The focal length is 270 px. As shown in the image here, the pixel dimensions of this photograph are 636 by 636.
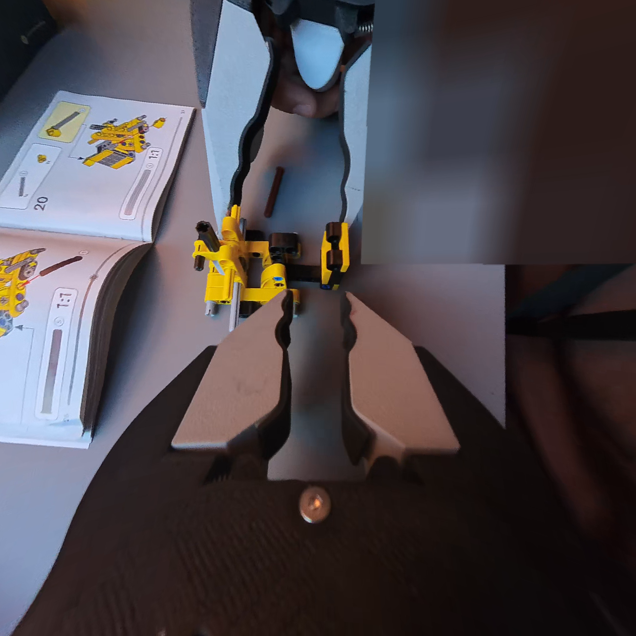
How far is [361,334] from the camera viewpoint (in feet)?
0.327

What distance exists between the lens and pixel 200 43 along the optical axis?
0.119m

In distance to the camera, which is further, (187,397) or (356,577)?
(187,397)

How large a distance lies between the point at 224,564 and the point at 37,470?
6.07 inches

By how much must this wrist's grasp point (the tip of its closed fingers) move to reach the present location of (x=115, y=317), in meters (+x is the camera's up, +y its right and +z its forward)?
(-0.014, -0.118, 0.003)

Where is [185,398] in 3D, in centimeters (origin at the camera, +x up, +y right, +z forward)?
(-2.3, -3.7, 7.5)

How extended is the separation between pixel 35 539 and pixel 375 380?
17.3cm

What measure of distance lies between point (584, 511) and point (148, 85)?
40.3 centimetres

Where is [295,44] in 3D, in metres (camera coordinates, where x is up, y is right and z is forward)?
(0.136, -0.011, 0.132)

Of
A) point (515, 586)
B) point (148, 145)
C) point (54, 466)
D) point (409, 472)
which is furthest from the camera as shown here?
point (148, 145)

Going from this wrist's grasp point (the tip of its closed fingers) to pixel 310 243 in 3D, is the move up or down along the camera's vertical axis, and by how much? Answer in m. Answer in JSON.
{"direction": "up", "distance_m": 0.034}

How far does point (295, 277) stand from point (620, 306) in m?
0.181

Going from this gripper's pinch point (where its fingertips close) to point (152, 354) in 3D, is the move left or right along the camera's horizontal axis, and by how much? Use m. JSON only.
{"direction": "left", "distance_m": 0.093}

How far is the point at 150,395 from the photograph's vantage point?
144 millimetres

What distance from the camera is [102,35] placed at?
0.737 ft

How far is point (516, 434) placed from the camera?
0.522ft

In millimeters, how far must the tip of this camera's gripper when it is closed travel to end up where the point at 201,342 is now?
73

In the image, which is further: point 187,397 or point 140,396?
point 140,396

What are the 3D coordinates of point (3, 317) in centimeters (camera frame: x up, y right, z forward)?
(0.0, -15.2, 12.9)

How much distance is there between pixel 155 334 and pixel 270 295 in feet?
0.229

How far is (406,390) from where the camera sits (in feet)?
0.254

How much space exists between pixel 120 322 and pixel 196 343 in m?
0.047

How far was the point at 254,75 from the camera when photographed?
0.123 meters

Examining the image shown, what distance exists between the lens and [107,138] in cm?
19.1

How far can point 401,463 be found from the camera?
6.4 cm

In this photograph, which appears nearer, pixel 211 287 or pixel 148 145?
pixel 211 287

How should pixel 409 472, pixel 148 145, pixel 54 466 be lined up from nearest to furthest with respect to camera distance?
pixel 409 472 < pixel 54 466 < pixel 148 145
